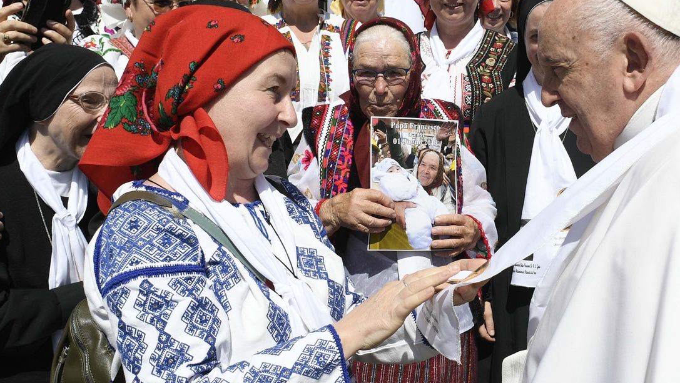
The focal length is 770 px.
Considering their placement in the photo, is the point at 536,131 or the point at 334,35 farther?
the point at 334,35

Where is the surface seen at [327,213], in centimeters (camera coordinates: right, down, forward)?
(-5, 9, 310)

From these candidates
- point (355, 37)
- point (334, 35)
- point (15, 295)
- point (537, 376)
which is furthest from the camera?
point (334, 35)

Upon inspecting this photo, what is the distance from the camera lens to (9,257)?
2746 millimetres

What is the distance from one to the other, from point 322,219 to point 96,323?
1.20m

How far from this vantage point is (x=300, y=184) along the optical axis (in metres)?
3.44

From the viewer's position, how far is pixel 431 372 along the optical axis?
137 inches

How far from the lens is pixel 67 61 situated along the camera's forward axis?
2777mm

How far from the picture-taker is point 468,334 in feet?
11.9

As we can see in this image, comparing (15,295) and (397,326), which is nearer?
(397,326)

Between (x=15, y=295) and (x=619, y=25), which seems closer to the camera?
(x=619, y=25)

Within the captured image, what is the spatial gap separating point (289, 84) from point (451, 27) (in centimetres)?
262

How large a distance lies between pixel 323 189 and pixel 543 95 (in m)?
1.49

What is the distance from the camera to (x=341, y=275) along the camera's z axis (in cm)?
235

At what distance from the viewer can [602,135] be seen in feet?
6.57

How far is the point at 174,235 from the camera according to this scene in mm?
1934

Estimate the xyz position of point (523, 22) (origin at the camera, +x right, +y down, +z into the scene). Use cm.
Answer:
(98, -91, 404)

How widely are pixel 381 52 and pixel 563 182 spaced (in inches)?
42.8

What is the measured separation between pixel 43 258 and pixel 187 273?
1.11 meters

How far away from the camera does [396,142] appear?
2988mm

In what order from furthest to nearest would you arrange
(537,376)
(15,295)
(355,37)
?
(355,37) → (15,295) → (537,376)

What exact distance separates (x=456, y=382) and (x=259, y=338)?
180 centimetres

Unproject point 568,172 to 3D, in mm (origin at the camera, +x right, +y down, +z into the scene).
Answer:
(1087, -88, 3589)
